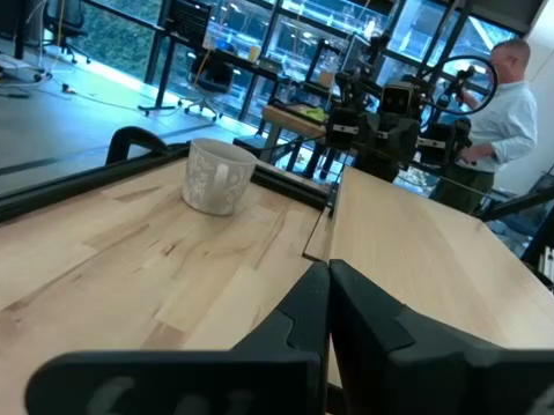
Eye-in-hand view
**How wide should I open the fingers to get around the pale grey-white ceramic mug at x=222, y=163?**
Roughly 0.3 feet.

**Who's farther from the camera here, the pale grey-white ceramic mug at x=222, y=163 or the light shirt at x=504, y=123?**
The light shirt.

